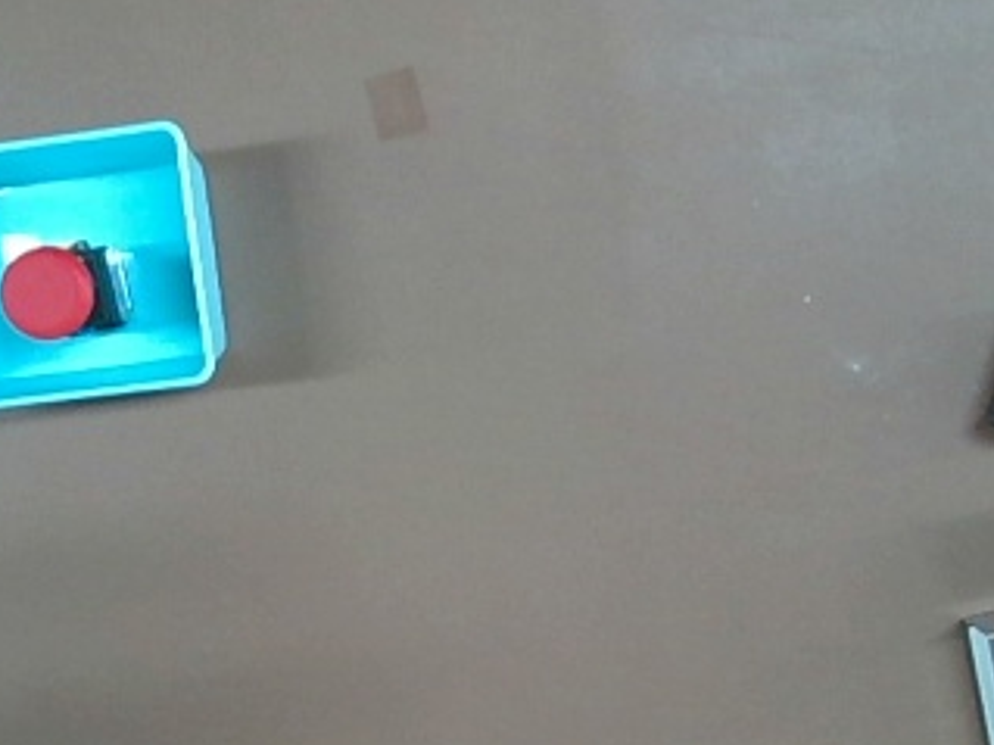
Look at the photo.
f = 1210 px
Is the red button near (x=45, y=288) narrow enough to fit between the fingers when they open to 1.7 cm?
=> no
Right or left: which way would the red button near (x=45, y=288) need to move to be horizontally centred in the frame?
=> right
